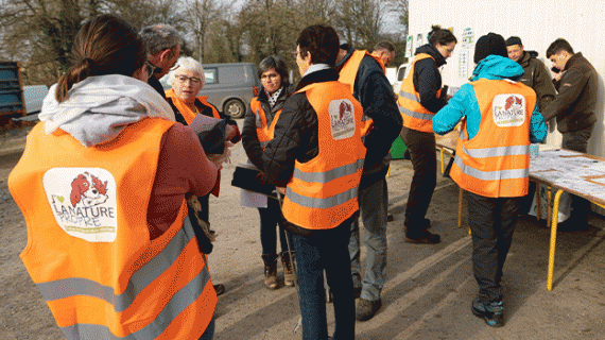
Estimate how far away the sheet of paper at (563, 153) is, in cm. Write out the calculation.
Edge pixels: (539, 152), (583, 154)
True size ≈ 43.2 cm
Size in the image = √((583 − 539)² + (154 − 152)²) = 44 px
Focal length ≈ 410 px
Depth = focal length × true size ÷ size in the image = 410 × 43.2 ÷ 44 = 402.5 cm
